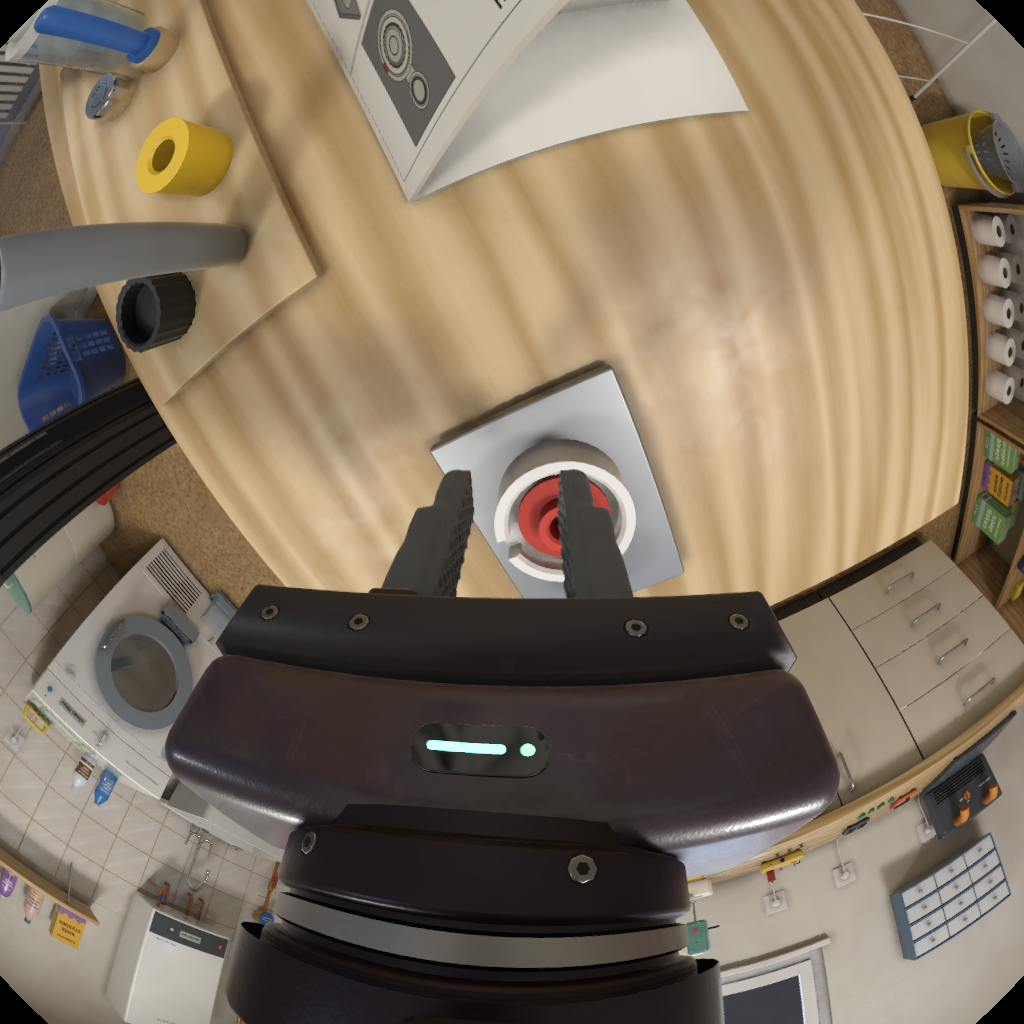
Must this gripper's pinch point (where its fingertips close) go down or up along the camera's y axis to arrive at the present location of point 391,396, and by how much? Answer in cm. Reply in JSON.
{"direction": "up", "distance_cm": 5.8}

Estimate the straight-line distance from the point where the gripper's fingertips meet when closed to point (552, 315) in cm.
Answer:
10.1

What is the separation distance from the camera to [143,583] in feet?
3.875

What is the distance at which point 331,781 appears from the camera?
44mm

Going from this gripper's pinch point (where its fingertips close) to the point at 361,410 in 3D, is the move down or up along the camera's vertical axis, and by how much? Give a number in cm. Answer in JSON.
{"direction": "up", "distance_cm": 5.1}

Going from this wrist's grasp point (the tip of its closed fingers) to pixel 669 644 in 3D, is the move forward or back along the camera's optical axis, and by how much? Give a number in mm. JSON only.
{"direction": "back", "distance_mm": 98}

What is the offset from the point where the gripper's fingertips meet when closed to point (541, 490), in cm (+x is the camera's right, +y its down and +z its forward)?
(1.4, -0.3, 4.9)

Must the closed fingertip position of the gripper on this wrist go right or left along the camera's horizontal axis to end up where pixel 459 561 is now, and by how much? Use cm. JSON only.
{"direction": "left", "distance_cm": 1.8}

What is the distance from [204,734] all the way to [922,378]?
399mm

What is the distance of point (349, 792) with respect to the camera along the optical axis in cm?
4.3

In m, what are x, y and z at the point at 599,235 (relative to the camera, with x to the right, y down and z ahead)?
(0.044, -0.139, 0.174)

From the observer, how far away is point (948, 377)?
0.181 m

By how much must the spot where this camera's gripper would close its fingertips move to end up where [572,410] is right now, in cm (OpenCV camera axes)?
(3.0, -4.5, 4.8)

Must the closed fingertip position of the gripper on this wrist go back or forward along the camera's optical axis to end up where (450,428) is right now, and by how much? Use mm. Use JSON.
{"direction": "forward", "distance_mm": 69}

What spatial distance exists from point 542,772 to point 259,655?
0.054 meters

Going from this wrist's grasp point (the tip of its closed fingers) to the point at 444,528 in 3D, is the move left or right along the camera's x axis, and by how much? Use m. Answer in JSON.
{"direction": "left", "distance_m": 0.022}

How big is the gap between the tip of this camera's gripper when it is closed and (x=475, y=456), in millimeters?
72

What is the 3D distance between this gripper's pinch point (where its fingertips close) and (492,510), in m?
0.083

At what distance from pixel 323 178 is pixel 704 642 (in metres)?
0.260

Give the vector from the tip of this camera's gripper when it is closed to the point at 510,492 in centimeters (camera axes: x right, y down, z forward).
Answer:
(-0.2, -0.2, 4.1)
